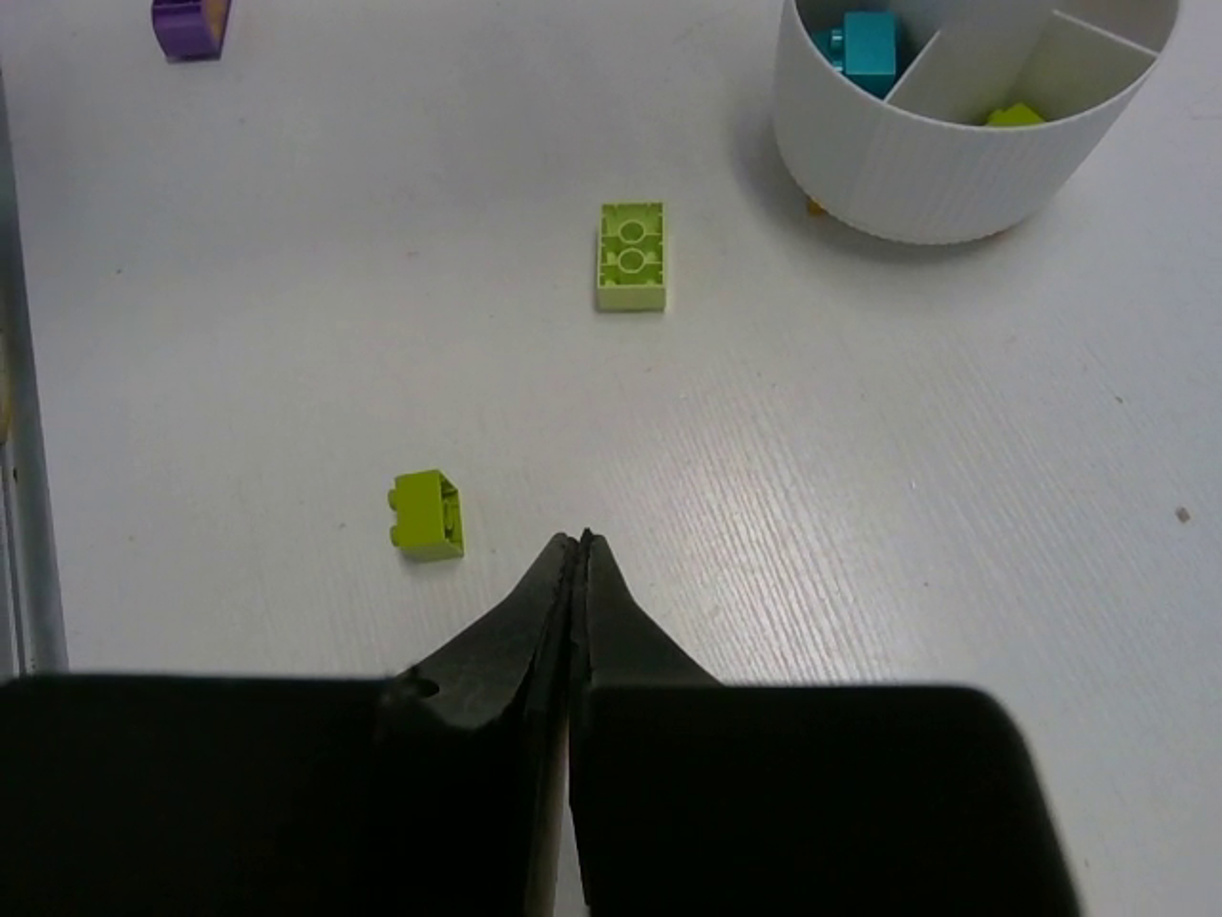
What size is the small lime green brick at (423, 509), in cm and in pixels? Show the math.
Physical size: about 3.8 cm
Opposite edges: (420, 473), (428, 560)
Apparent size = sqrt((428 - 420)^2 + (560 - 473)^2) = 87 px
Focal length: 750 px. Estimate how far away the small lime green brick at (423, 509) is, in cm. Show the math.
Distance from the camera = focal length * physical size / apparent size = 750 * 3.8 / 87 = 32.8 cm
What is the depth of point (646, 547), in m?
0.327
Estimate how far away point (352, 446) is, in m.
0.353
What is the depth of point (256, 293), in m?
0.384
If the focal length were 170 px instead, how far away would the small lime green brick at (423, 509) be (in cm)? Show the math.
Distance from the camera = focal length * physical size / apparent size = 170 * 3.8 / 87 = 7.4 cm
